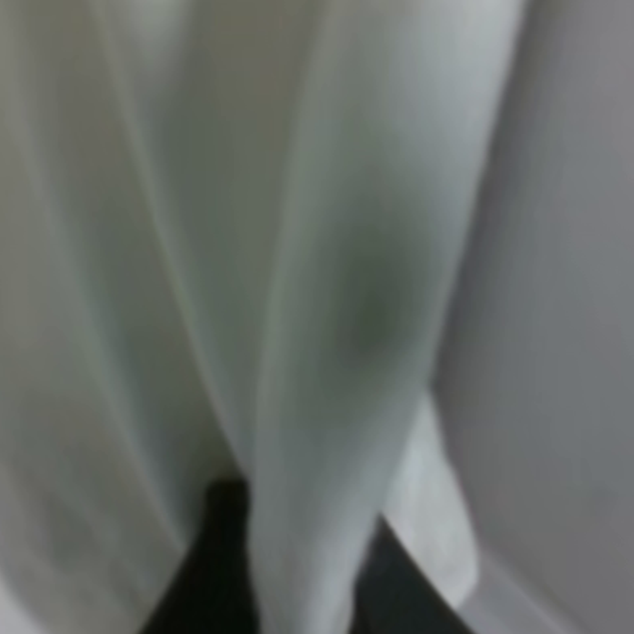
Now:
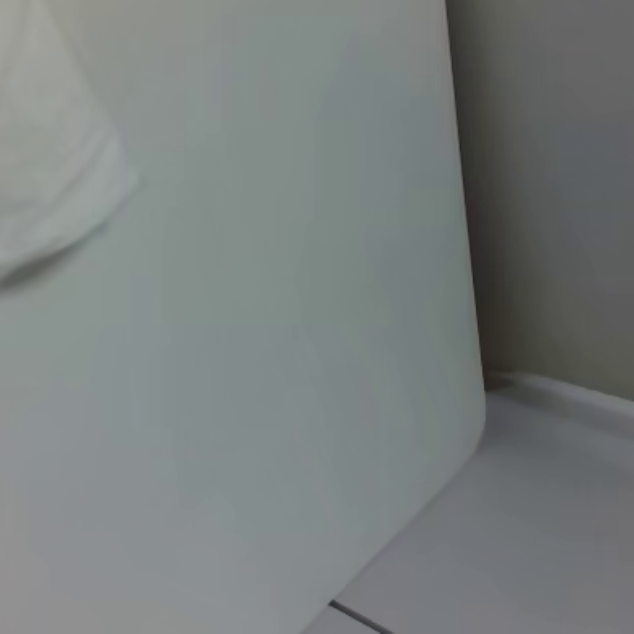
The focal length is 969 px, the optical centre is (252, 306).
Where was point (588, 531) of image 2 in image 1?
out of view
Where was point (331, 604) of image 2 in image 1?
out of view
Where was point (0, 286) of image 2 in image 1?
out of view
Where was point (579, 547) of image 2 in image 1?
out of view
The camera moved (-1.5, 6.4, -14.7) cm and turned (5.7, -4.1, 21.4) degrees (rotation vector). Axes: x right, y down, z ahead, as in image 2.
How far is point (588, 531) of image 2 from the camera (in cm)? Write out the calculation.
Same point in image 1: out of view, so can't triangulate
Estimated depth ≈ 57.6 cm
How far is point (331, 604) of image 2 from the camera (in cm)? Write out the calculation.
Same point in image 1: out of view, so can't triangulate
Estimated depth ≈ 54.3 cm
